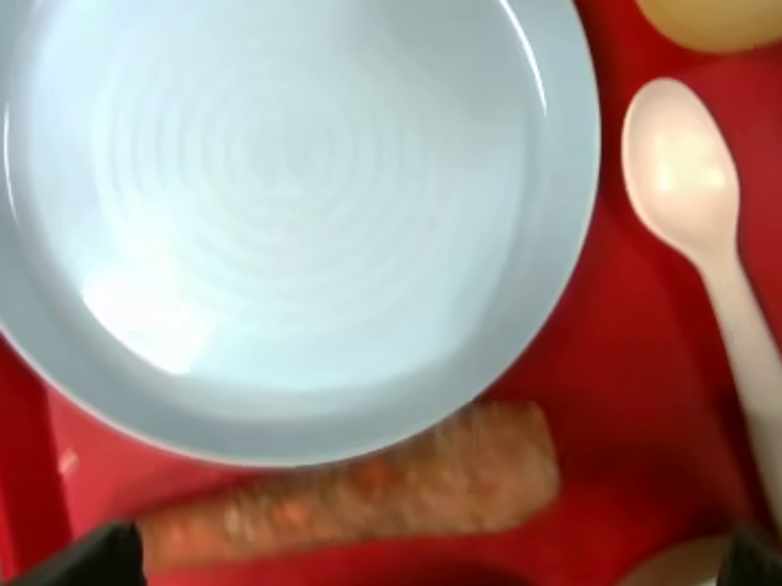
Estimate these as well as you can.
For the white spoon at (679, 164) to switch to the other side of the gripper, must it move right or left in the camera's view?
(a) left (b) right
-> (a)
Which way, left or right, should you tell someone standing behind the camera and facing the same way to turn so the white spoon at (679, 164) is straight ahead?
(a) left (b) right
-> (b)
